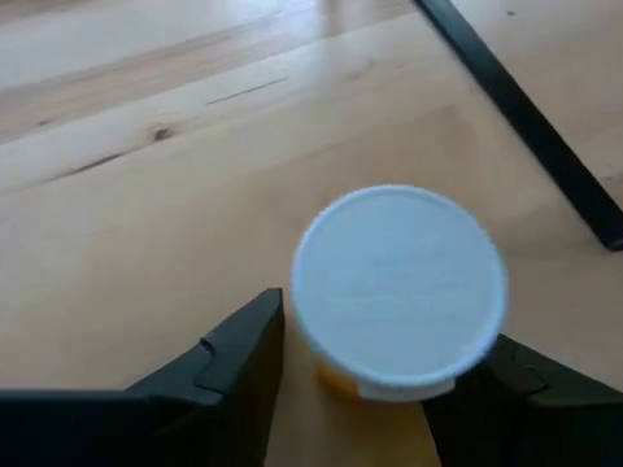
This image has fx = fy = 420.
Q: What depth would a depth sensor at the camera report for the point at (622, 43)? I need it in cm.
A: 14.6
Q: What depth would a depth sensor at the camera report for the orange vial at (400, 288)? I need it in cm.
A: 4.9
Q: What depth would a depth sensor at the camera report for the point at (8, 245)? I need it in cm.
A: 11.6
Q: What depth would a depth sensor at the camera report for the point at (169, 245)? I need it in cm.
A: 11.6
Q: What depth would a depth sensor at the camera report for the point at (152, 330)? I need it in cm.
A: 10.6
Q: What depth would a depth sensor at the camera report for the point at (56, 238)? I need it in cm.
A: 11.7
